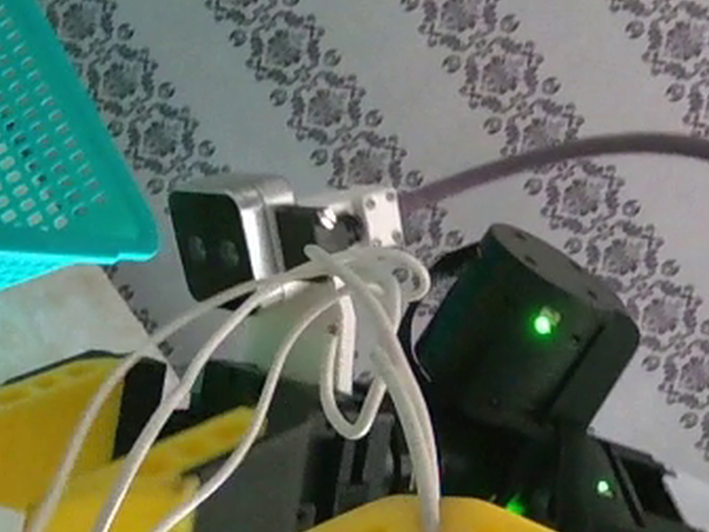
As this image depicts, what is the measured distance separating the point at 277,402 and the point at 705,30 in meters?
0.54

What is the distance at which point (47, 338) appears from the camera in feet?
1.81

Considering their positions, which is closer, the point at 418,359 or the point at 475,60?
the point at 418,359

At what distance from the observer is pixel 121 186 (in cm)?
52.8

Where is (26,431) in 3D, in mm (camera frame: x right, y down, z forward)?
(-99, 50, 261)

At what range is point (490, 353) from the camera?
0.30m

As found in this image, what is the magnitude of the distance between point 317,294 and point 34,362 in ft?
1.11

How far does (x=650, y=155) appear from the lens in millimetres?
649

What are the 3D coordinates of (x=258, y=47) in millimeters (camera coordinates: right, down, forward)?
(-78, -180, 689)

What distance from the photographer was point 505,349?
11.60 inches

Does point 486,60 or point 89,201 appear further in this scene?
point 486,60

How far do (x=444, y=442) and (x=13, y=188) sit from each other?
350mm

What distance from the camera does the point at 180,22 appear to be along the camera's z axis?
0.70 m

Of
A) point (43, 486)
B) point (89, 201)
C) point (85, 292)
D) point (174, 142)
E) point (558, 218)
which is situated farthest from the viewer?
point (174, 142)

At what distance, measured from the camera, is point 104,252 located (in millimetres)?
454

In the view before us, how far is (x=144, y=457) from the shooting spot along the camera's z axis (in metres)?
0.21

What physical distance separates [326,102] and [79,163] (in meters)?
0.23

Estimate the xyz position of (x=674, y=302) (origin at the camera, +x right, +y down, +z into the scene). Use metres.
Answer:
(0.265, 0.031, 0.669)

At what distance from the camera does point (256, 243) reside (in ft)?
0.85

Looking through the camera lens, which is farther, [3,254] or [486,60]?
[486,60]

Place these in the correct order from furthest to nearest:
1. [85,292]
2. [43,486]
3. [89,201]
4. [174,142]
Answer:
1. [174,142]
2. [85,292]
3. [89,201]
4. [43,486]

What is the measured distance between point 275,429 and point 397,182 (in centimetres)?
48.5

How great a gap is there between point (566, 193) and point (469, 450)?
395 mm
